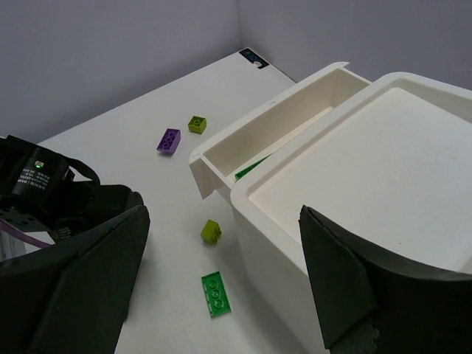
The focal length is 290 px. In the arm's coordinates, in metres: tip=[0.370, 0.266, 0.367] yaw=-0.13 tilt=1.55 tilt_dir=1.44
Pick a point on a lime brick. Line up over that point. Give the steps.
Lime brick: pixel (211, 231)
Going straight down, the gripper lands at: (252, 335)
Gap right in the picture ≈ -0.063 m
Gap up in the picture ≈ 0.156 m
Picture right, in the arm's axes = (cos(yaw), sin(yaw)) = (cos(-0.13), sin(-0.13)) = (0.992, -0.130)
Picture up, in the arm's axes = (-sin(yaw), cos(yaw)) = (0.130, 0.992)
Move = gap right × picture right + gap up × picture up = -0.063 × (0.992, -0.130) + 0.156 × (0.130, 0.992) = (-0.042, 0.163) m
Target = tip + move = (0.370, 0.266) + (-0.042, 0.163) = (0.328, 0.429) m
Distance to move = √((-0.042)² + 0.163²) = 0.168 m
Lined up to begin with (within 0.02 m)? 0.168 ≥ 0.02, so no
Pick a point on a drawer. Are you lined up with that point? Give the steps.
Drawer: pixel (243, 136)
Going straight down, the gripper lands at: (252, 335)
Gap right in the picture ≈ 0.004 m
Gap up in the picture ≈ 0.191 m
Picture right, in the arm's axes = (cos(yaw), sin(yaw)) = (cos(-0.13), sin(-0.13)) = (0.992, -0.130)
Picture up, in the arm's axes = (-sin(yaw), cos(yaw)) = (0.130, 0.992)
Move = gap right × picture right + gap up × picture up = 0.004 × (0.992, -0.130) + 0.191 × (0.130, 0.992) = (0.029, 0.189) m
Target = tip + move = (0.370, 0.266) + (0.029, 0.189) = (0.399, 0.455) m
Distance to move = √(0.029² + 0.189²) = 0.191 m
Lined up (within 0.02 m)? 0.191 ≥ 0.02, so no
